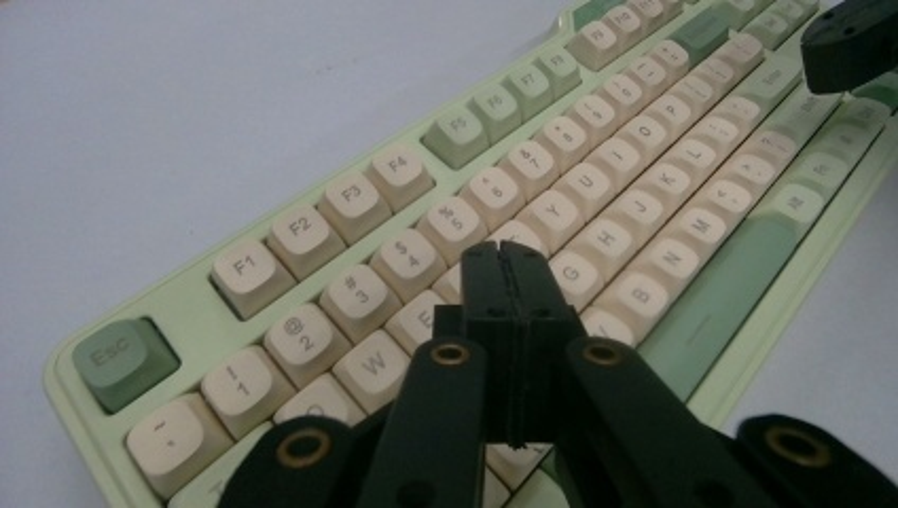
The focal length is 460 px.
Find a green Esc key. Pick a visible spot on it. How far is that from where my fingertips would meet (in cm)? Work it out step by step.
Where the fingertips would meet: pixel (488, 284), depth ≈ 11.4 cm
Green Esc key: pixel (119, 358), depth ≈ 11.4 cm
Forward = object depth − fingertip depth = 11.4 − 11.4 = 0.0 cm
Right of the fingertips ≈ -9.2 cm
Down from the fingertips ≈ 1.9 cm
Total distance = √(forward² + right² + down²) = √(0.0² + (-9.2)² + 1.9²) = 9.4 cm
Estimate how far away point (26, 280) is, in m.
0.168
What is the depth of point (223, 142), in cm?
20.9
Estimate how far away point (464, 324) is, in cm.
7.3
